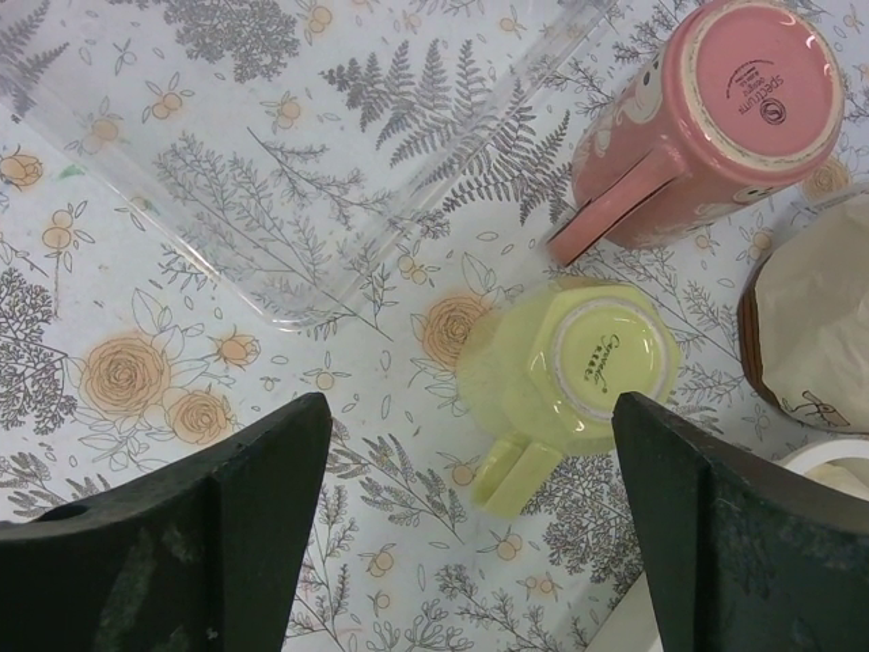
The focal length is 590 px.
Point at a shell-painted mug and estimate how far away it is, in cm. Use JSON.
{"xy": [718, 129], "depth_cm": 23.8}
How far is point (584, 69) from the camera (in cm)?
35.9
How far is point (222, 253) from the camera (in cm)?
30.8
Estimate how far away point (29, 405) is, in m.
0.28
